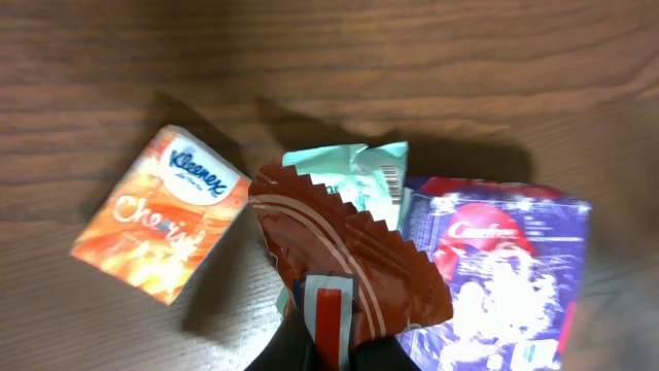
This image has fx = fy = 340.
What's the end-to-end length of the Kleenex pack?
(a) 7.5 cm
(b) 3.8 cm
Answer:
a
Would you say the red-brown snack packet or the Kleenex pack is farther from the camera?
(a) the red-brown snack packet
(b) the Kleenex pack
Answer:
b
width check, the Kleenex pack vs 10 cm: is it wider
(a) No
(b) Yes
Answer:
a
